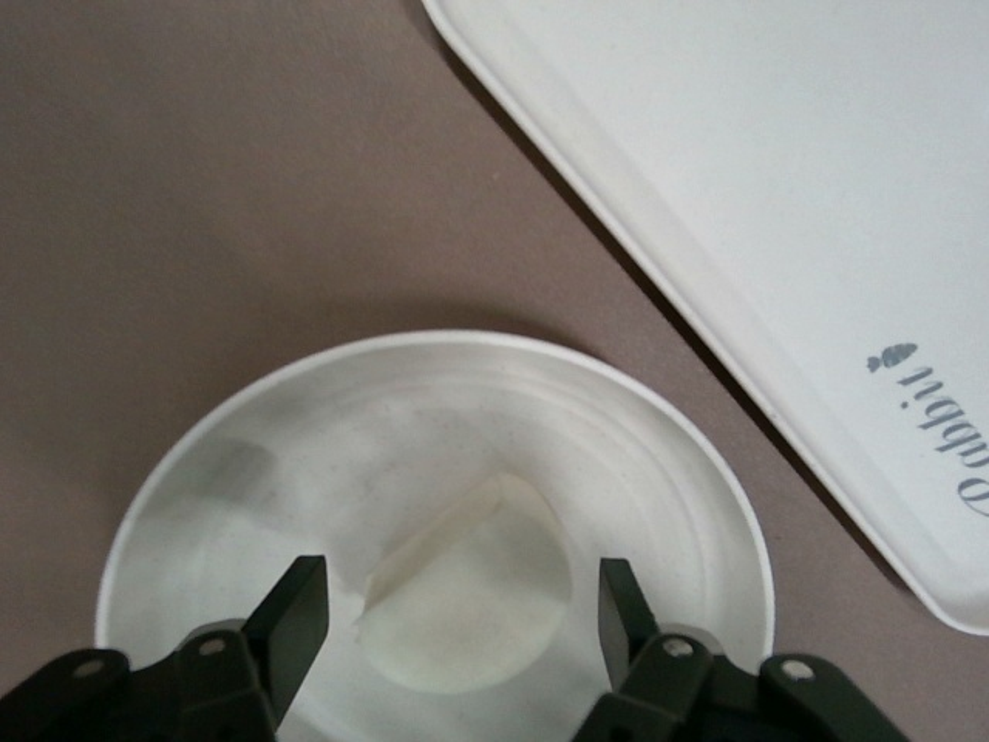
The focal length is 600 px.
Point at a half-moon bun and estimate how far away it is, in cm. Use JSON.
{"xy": [464, 606], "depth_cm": 19.5}
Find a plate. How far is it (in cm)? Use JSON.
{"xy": [200, 447], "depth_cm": 15.6}
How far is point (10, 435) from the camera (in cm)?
17.6
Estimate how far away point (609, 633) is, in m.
0.140
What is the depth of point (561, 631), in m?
0.200
